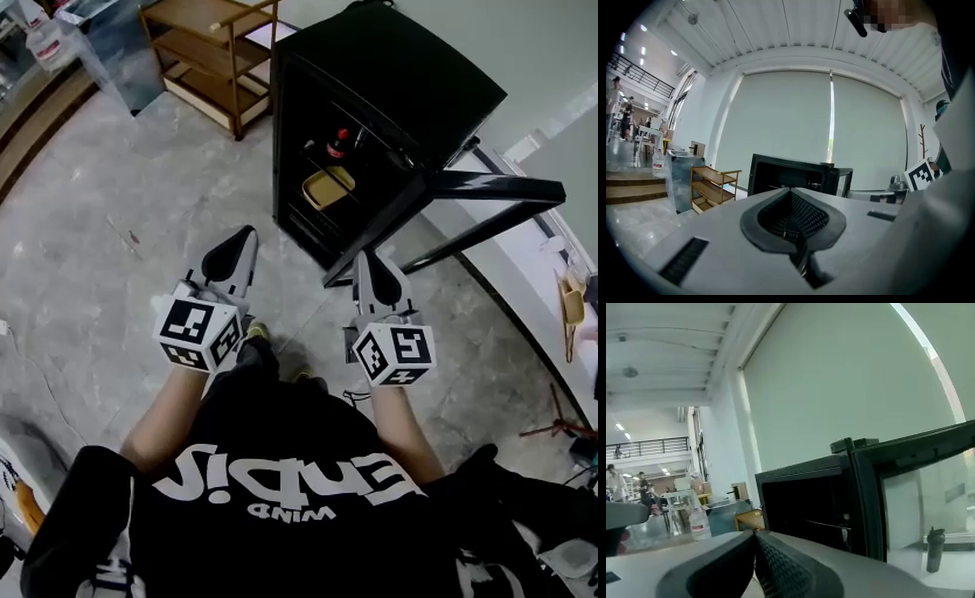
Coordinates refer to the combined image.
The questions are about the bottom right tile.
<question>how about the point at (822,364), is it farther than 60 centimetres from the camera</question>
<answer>Yes</answer>
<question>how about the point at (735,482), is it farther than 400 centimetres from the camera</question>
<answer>No</answer>
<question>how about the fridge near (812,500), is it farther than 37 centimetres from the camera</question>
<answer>Yes</answer>
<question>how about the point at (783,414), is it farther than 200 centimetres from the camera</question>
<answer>No</answer>
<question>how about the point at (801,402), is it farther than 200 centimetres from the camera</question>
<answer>No</answer>
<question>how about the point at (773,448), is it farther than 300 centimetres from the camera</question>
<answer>No</answer>
